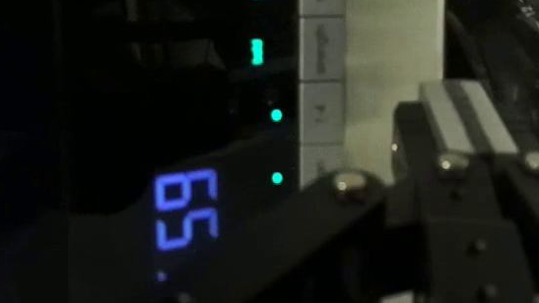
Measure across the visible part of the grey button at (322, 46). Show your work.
Real size ≈ 1.6 cm
Endpoints: (322, 18), (322, 80)
Size in the image = 80 − 18 = 62 px
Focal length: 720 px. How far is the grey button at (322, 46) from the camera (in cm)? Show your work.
Distance from the camera = focal length × real size / size in the image = 720 × 1.6 / 62 = 18.6 cm
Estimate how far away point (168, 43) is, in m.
0.17
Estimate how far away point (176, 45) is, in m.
0.17
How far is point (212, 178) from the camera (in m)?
0.17
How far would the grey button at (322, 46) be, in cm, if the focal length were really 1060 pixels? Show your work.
Distance from the camera = focal length × real size / size in the image = 1060 × 1.6 / 62 = 27.4 cm
